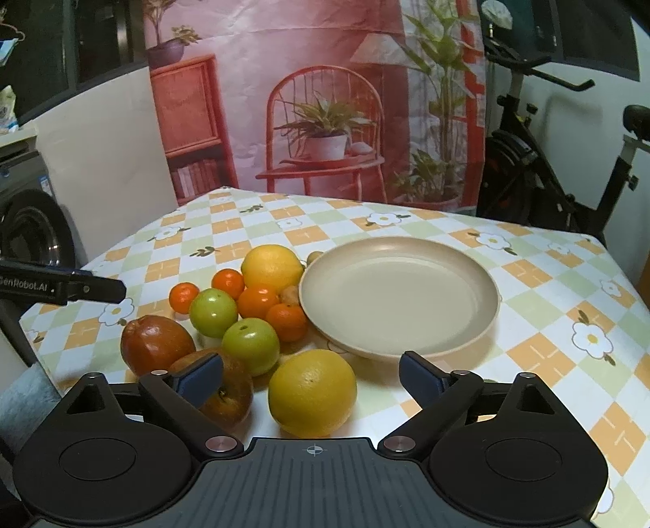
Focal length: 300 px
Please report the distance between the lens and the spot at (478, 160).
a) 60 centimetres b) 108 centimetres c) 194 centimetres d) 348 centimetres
b)

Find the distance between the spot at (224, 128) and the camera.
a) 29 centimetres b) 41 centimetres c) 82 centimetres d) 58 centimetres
c)

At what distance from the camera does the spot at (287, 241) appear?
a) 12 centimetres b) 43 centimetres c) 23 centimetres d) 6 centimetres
b)

